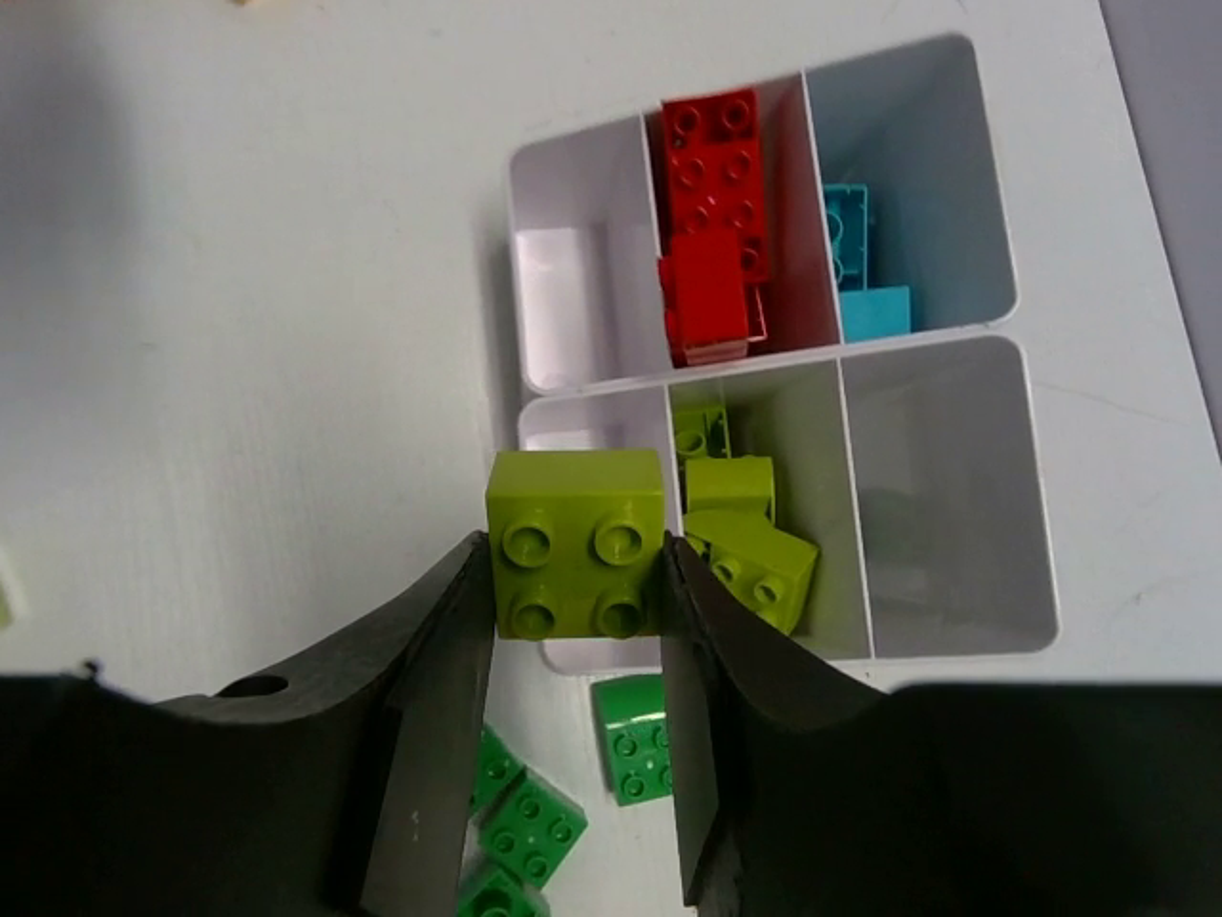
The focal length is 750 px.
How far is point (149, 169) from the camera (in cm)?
32.2
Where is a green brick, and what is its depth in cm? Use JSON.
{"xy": [575, 516], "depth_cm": 13.3}
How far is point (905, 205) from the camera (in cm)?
26.9
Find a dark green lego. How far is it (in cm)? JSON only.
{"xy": [527, 835], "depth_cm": 29.4}
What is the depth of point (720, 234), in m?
0.213
